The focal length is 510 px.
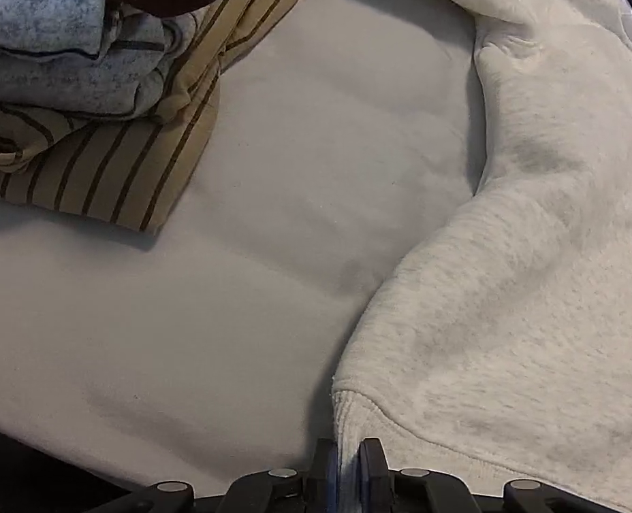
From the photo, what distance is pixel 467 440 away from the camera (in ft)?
0.59

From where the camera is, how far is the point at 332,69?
0.896ft

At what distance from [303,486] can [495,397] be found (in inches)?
4.61

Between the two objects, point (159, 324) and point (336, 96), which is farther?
point (336, 96)

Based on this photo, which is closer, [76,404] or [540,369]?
[76,404]

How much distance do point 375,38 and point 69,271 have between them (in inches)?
8.92

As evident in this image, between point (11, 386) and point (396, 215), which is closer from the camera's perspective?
point (11, 386)

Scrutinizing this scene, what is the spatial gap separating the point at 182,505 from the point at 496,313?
16.4 cm

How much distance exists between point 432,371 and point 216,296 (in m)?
0.09

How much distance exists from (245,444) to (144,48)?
145 mm

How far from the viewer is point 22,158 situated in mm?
149

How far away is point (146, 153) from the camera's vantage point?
18.6 centimetres

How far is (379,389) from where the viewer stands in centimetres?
17.1

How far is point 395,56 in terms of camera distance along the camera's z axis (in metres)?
0.30

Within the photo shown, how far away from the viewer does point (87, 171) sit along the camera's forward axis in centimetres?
17.2

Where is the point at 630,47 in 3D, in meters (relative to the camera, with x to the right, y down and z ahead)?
(0.341, -0.250, 0.458)

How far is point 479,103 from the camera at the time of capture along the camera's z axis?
0.31 meters

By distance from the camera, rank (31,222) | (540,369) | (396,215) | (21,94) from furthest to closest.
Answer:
(396,215)
(540,369)
(31,222)
(21,94)

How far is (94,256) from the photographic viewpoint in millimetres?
185

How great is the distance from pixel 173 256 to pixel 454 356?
119 millimetres

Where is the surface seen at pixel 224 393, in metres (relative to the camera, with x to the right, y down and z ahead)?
(-0.034, 0.050, 0.182)

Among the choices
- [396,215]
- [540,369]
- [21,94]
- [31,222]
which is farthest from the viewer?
[396,215]

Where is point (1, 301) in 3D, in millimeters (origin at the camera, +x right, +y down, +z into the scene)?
(-119, 12, 166)
